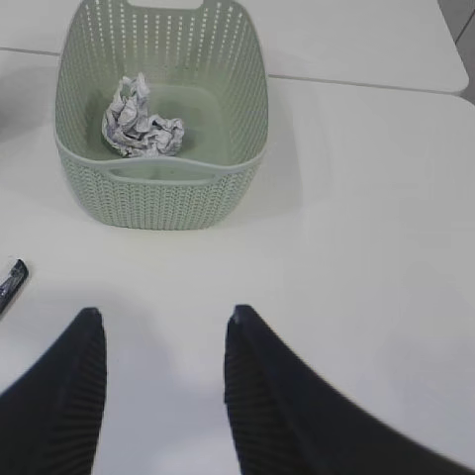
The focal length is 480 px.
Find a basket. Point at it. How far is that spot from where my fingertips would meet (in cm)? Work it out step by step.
Where the fingertips would meet: at (163, 320), depth ≈ 12.1 cm
Basket: at (198, 56), depth ≈ 47.2 cm
Ahead = object depth - fingertip depth = 47.2 - 12.1 = 35.1 cm
Right of the fingertips ≈ 3.1 cm
Down from the fingertips ≈ -18.2 cm
Straight-line distance = sqrt(ahead^2 + right^2 + down^2) = sqrt(35.1^2 + 3.1^2 + (-18.2)^2) = 39.7 cm
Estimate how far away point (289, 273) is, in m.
0.37
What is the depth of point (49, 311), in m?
0.35
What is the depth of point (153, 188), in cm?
32.5
